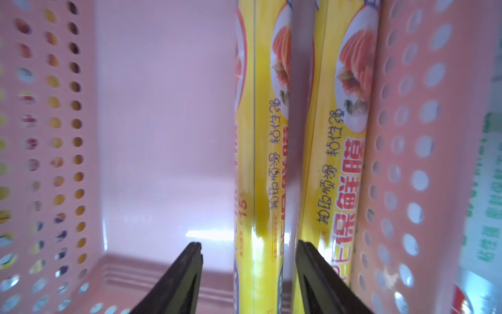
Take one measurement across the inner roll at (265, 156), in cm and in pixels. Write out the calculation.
Real span ~ 3.5 cm
Edge pixels: (235, 156), (286, 157)
Span in the image = sqrt((286 - 235)**2 + (157 - 156)**2) = 51 px
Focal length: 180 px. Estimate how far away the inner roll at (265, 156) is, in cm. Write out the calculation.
Depth = focal length * real span / span in the image = 180 * 3.5 / 51 = 12.4 cm
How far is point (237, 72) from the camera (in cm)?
12.1
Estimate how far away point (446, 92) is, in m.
0.073
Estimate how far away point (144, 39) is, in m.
0.161
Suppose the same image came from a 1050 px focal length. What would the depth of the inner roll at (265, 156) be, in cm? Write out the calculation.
Depth = focal length * real span / span in the image = 1050 * 3.5 / 51 = 72.1 cm
